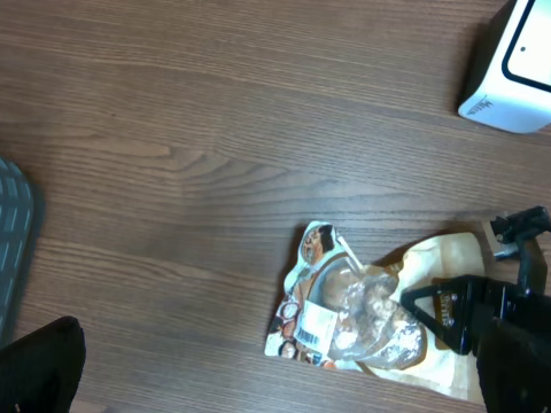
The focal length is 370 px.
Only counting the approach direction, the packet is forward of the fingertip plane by 21.2 cm.
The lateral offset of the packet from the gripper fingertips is 6.5 cm right.
